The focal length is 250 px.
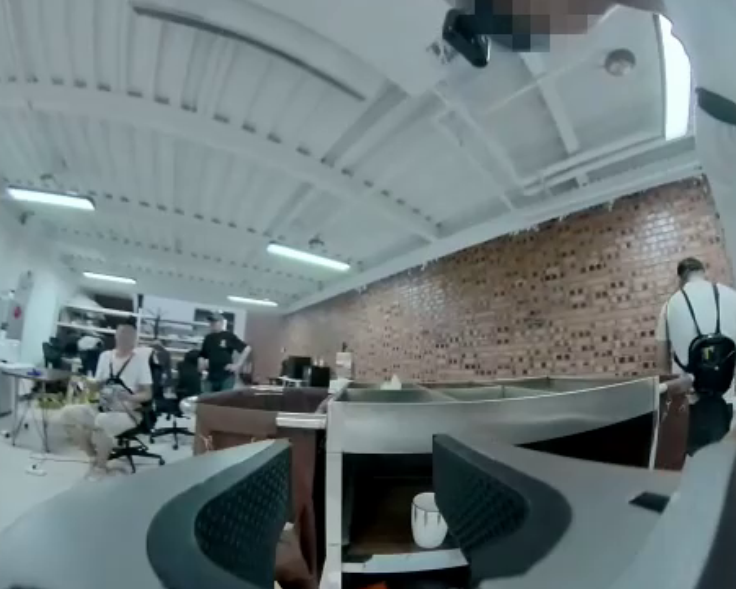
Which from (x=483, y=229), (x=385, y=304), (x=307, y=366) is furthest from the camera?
(x=307, y=366)

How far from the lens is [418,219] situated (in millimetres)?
2973

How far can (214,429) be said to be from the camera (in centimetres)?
35.3

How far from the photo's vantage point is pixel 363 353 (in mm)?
3975

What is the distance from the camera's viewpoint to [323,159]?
2141 mm

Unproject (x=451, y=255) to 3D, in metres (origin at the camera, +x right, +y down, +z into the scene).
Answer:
(1.043, -0.502, 3.006)

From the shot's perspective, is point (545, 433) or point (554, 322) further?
point (554, 322)

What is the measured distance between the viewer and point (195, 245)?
3.486 meters

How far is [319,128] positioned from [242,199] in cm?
138.1

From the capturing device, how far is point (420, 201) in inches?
107.83

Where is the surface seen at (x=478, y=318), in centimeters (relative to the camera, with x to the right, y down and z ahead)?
(120.5, 25.4, 252.8)

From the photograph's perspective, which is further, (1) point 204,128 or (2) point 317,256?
(2) point 317,256

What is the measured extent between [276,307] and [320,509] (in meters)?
5.018

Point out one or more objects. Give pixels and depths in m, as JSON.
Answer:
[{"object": "distant mug", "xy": [428, 519], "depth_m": 0.340}]

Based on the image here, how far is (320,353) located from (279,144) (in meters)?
4.042

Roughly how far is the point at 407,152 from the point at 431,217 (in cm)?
114.8

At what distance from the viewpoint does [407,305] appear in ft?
11.211

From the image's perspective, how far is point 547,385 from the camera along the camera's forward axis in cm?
76.4
